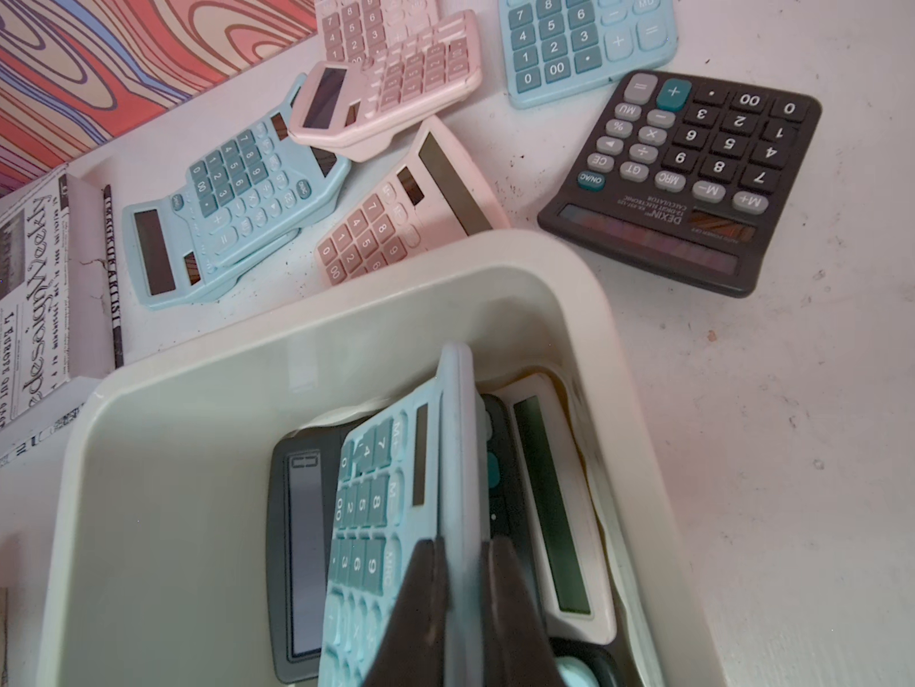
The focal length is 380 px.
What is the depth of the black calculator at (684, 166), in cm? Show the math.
Actual size ~ 12.0 cm
Endpoints: (592, 131), (784, 204)
Size in pixels = sqrt((784 - 592)**2 + (204 - 131)**2) = 205 px
Depth = focal length * actual size / size in pixels = 380 * 12.0 / 205 = 22.2 cm
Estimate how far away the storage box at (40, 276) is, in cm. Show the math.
Actual size ~ 26.9 cm
Endpoints: (22, 441), (52, 172)
Size in pixels = sqrt((52 - 22)**2 + (441 - 172)**2) = 271 px
Depth = focal length * actual size / size in pixels = 380 * 26.9 / 271 = 37.7 cm
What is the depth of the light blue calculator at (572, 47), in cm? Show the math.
Actual size ~ 12.3 cm
Endpoints: (503, 54), (676, 37)
Size in pixels = sqrt((676 - 503)**2 + (54 - 37)**2) = 174 px
Depth = focal length * actual size / size in pixels = 380 * 12.3 / 174 = 26.9 cm
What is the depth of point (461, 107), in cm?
32.3
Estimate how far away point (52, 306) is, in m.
0.366
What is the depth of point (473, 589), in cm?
8.4
